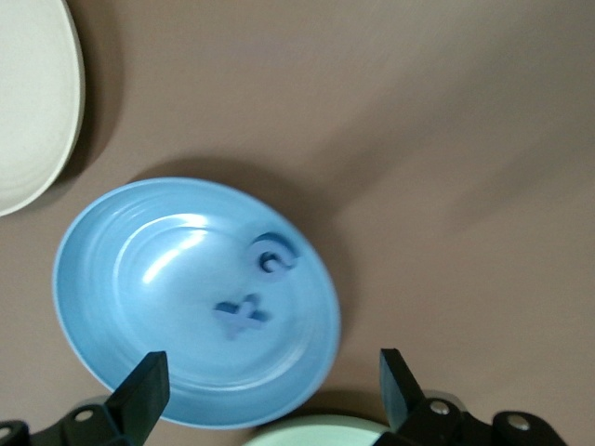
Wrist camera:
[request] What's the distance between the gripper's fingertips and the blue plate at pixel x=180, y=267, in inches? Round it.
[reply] About 5 inches.
